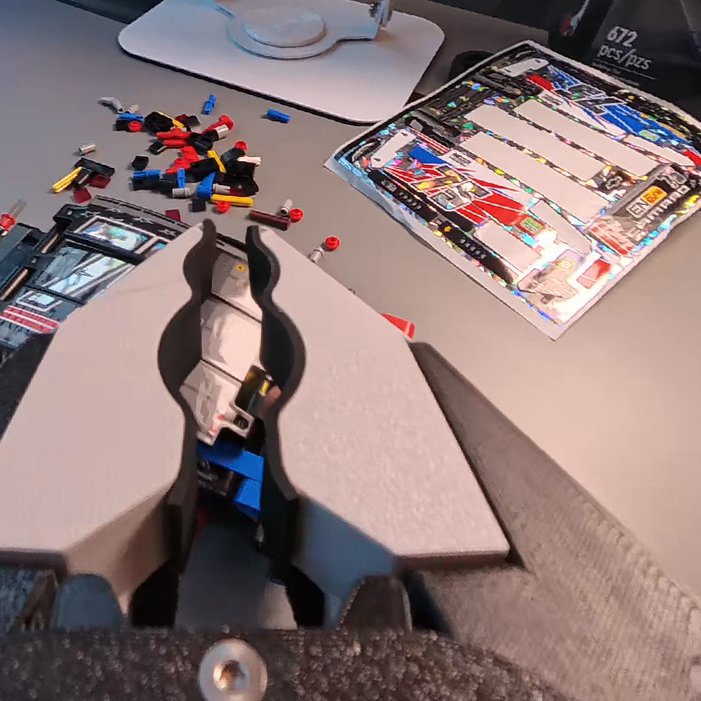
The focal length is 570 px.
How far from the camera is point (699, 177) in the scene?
0.350m

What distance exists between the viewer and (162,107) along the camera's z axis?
34.9cm

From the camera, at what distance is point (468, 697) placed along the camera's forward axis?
0.056 m

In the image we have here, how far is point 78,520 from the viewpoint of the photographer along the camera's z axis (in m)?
0.064

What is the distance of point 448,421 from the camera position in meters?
0.086

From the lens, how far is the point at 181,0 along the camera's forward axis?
1.405ft

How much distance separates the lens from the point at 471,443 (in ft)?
0.274

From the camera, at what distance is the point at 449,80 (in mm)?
414

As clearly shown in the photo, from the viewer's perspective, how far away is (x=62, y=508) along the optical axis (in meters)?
0.065
